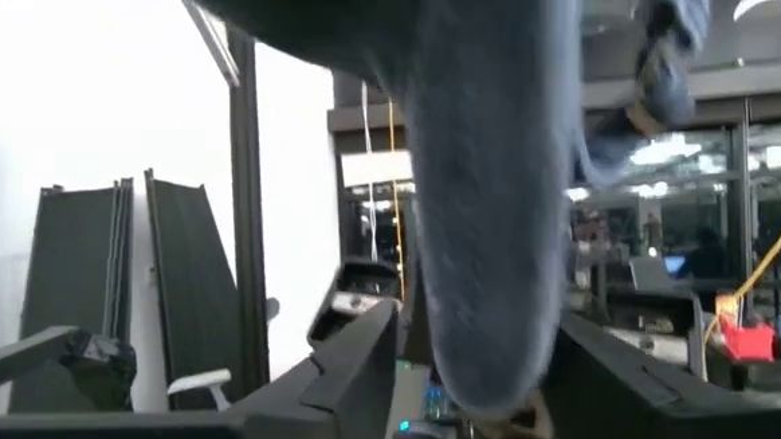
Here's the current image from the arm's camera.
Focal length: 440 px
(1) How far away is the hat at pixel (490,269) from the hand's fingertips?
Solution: roughly 1.4 in
